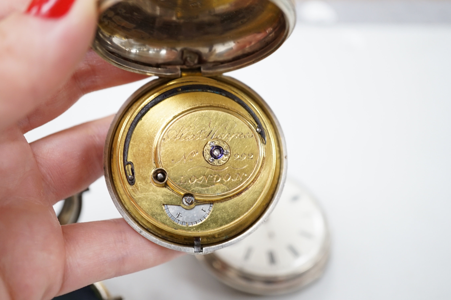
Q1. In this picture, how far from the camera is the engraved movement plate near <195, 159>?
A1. 12.4 cm.

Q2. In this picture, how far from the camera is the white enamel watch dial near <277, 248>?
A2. 16.1 cm.

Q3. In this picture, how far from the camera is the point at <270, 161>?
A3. 12.8 cm.

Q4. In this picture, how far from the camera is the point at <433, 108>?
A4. 20.5 cm.

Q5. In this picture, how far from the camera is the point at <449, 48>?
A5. 22.0 cm.

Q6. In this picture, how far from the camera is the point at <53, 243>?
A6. 12.4 cm.

